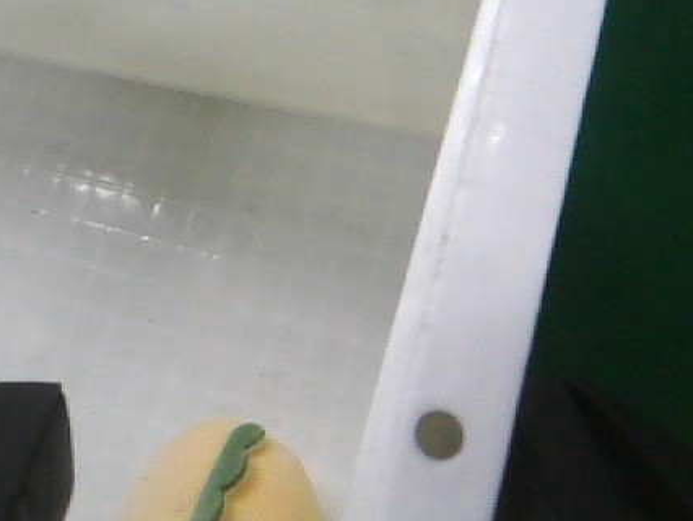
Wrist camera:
Pixel (485, 386) further away than pixel (368, 326)? Answer: nope
distance camera pixel (654, 295)
Answer in inches. A rough figure will do. Write numbers in words. Answer: thirteen inches
I want to know how far pixel (61, 35) is from the camera. Answer in inches. A rough figure will do. Write numbers in words. Answer: fourteen inches
Say the depth of pixel (483, 171). Answer in inches. A rough figure will do. Write numbers in words. Answer: five inches
Is the separation between pixel (82, 386) and the camera under 20 inches? Answer: yep
